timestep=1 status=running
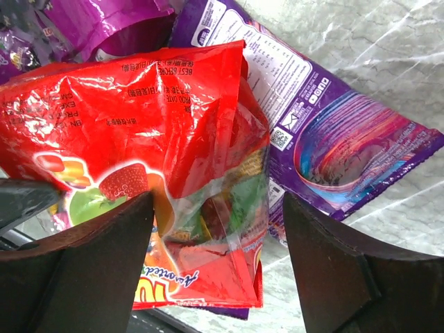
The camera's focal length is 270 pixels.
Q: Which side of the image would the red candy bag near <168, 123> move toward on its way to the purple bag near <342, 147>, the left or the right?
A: right
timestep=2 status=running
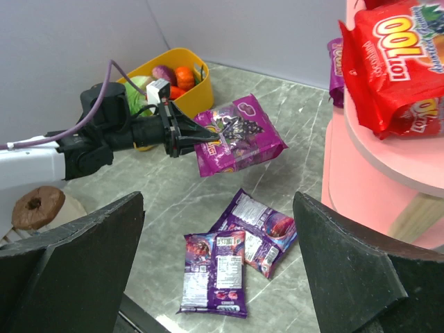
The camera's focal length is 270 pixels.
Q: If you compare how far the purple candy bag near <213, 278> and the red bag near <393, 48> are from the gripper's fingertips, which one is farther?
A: the purple candy bag
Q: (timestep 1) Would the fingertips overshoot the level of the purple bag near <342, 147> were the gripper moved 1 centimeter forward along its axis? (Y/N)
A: N
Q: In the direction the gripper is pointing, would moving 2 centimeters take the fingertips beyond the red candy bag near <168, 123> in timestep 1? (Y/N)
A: Y
